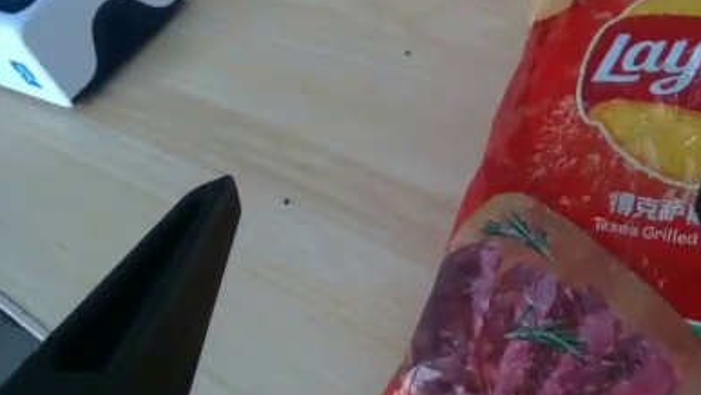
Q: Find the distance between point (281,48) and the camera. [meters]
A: Approx. 0.340 meters
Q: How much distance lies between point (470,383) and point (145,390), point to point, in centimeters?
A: Approx. 9.5 centimeters
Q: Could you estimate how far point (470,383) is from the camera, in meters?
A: Approx. 0.153 meters
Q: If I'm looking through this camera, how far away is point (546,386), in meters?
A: Approx. 0.141 meters
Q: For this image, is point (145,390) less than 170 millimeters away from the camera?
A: Yes
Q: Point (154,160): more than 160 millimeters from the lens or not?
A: Yes
